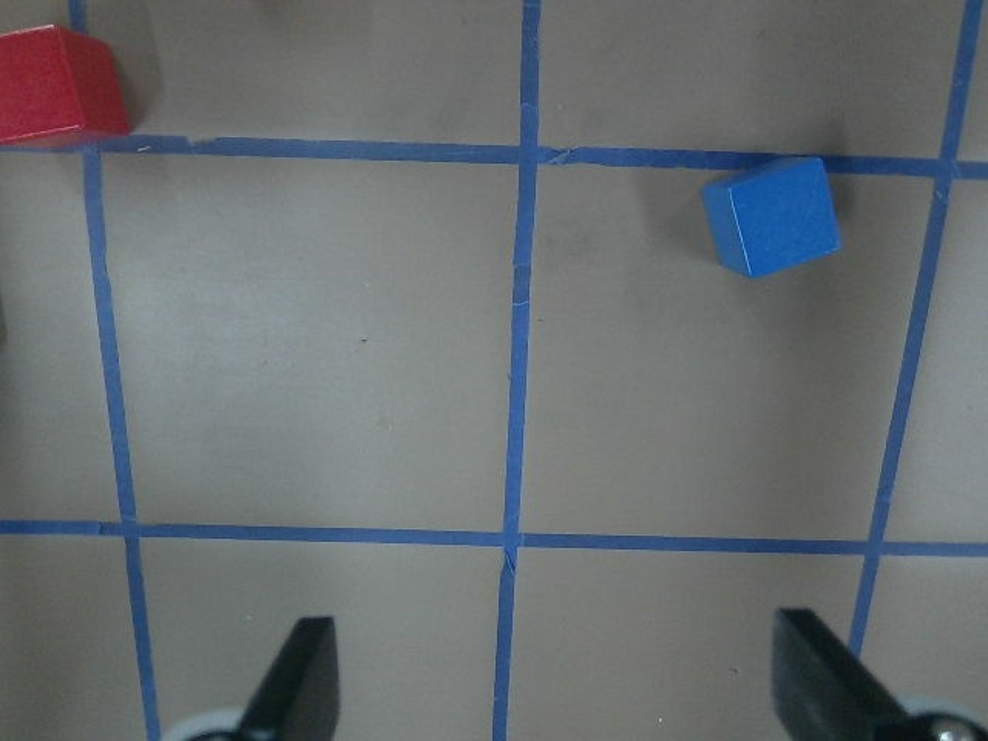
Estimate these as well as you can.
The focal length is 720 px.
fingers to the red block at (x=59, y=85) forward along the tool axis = 8in
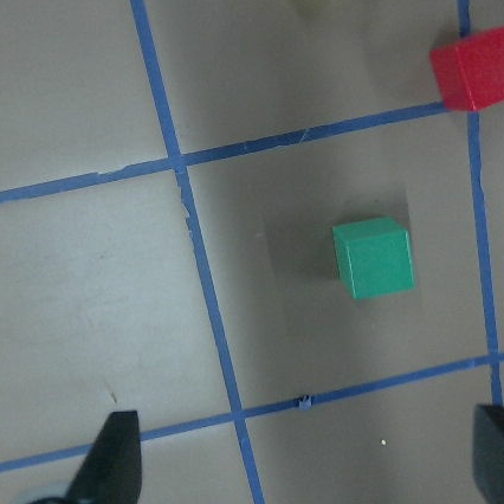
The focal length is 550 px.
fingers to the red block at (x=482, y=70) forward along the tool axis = 11in
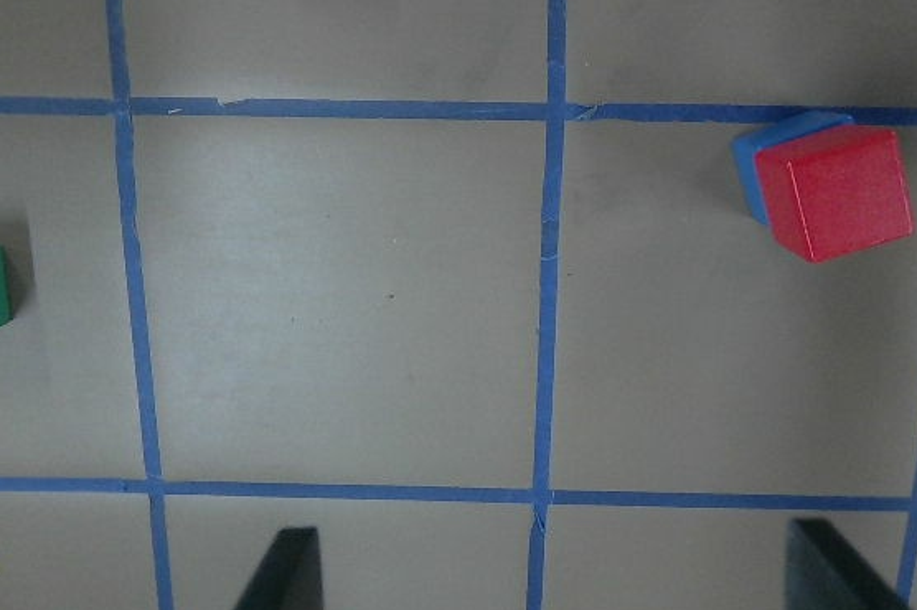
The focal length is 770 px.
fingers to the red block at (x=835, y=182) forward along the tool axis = 8in
